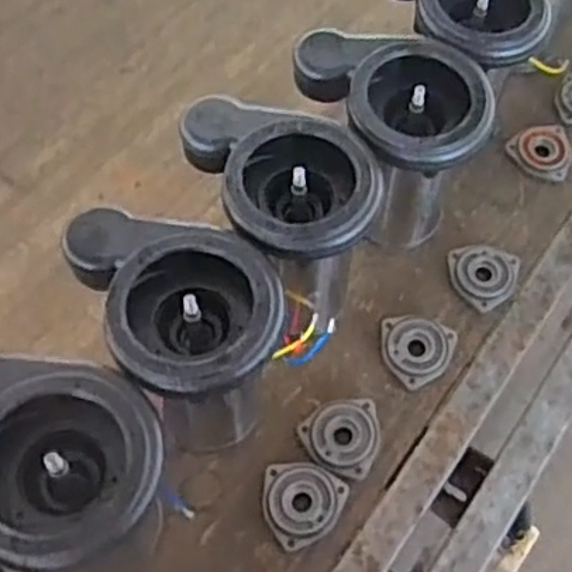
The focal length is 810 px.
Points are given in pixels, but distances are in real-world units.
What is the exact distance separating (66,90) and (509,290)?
519 mm

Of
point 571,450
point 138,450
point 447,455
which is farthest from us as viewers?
point 571,450

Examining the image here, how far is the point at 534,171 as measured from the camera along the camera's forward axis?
32.80 inches

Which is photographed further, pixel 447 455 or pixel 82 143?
pixel 82 143

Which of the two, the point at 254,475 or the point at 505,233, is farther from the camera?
the point at 505,233

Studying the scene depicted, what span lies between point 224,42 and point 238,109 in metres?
0.314

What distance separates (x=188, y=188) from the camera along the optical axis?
819 mm

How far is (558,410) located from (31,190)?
0.551 metres

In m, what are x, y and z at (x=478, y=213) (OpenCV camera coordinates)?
(0.196, -0.074, 0.810)

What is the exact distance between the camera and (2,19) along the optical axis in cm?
95.8

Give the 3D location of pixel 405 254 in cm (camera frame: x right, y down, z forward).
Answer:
(11.9, -3.2, 80.0)

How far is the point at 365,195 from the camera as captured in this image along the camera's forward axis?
0.598m

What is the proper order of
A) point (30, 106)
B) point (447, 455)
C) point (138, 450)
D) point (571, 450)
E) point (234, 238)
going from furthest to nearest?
point (571, 450)
point (30, 106)
point (447, 455)
point (234, 238)
point (138, 450)

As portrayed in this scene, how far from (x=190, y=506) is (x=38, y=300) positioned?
247 millimetres

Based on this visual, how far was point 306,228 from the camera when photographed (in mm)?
591

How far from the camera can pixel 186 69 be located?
0.906 meters

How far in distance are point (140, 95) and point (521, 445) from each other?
0.539 meters

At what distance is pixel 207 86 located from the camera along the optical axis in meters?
0.894

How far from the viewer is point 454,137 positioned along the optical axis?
2.026ft

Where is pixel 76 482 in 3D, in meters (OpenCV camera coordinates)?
(-0.132, 0.125, 0.542)

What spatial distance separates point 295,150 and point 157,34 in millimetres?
375

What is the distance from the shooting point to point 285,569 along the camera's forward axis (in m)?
0.665

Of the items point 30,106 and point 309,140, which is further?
point 30,106
